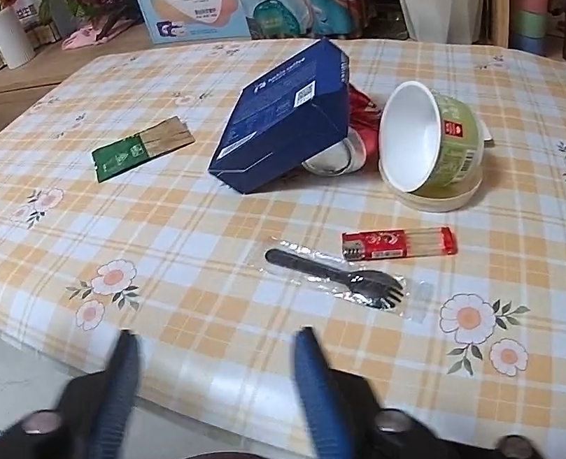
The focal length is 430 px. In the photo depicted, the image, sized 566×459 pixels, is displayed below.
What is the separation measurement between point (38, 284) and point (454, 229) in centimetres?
35.4

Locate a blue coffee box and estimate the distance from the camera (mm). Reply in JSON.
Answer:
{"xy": [287, 120], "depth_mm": 318}

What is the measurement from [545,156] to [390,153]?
174 mm

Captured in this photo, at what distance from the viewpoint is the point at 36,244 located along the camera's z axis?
380mm

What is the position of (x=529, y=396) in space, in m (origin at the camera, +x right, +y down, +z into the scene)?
(0.153, 0.098, 0.216)

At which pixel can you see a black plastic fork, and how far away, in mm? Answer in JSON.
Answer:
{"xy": [339, 277], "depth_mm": 301}

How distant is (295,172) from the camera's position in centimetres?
40.0

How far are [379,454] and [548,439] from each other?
0.201 meters

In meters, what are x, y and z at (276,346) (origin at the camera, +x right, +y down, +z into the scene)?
(-0.003, 0.074, 0.270)

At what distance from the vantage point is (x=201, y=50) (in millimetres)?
700

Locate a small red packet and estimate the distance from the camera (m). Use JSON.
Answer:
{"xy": [399, 242], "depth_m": 0.308}

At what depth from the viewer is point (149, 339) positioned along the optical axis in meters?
0.285

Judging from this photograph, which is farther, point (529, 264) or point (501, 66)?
point (501, 66)

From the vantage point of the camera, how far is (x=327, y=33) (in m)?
0.667

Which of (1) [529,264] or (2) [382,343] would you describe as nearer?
(2) [382,343]

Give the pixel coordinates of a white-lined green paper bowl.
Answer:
(426, 143)

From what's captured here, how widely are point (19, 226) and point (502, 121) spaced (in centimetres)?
54.3

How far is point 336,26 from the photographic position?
652 millimetres

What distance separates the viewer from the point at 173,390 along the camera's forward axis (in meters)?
0.262

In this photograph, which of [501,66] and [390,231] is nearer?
[390,231]

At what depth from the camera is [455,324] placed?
26.3 centimetres
